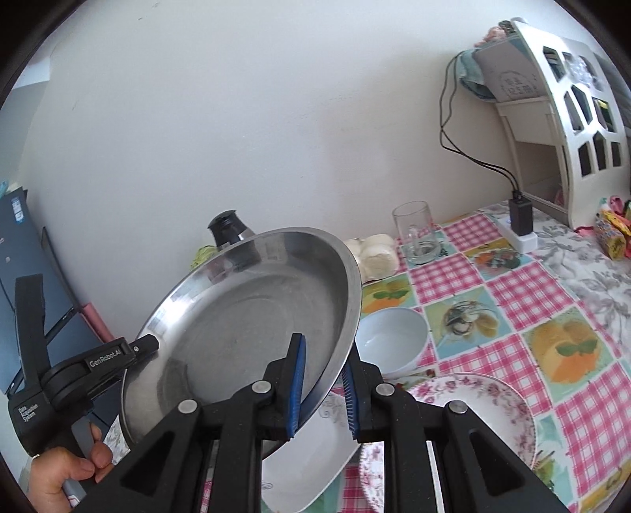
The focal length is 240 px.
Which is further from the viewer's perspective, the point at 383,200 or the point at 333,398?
the point at 383,200

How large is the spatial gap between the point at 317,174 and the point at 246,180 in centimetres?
20.8

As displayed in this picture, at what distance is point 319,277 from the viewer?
18.6 centimetres

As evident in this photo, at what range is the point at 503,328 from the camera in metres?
0.259

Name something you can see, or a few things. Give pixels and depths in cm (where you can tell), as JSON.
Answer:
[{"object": "glass mug", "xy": [417, 233]}, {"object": "charger block", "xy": [520, 221], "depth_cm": 32.3}, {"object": "white shelf", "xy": [563, 118]}, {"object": "pale blue bowl", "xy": [391, 339], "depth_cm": 32.0}, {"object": "floral round plate", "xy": [485, 414]}, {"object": "white square plate", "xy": [307, 469], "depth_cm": 22.1}]

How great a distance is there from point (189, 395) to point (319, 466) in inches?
7.01

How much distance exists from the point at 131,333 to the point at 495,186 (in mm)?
1843

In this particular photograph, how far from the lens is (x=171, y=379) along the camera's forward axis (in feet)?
0.534

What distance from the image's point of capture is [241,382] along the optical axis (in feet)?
0.481

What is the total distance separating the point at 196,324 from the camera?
0.203 metres

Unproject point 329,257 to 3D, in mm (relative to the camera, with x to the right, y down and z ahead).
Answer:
(6, -15, 173)

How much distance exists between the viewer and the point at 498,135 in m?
0.461

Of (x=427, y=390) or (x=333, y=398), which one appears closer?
(x=427, y=390)

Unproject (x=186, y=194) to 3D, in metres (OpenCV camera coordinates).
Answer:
(-0.440, -0.275, 0.675)

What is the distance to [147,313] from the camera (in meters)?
0.978

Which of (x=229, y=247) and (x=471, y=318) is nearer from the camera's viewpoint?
(x=229, y=247)

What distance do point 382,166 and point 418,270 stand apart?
0.307m

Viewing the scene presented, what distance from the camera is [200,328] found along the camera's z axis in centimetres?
19.8
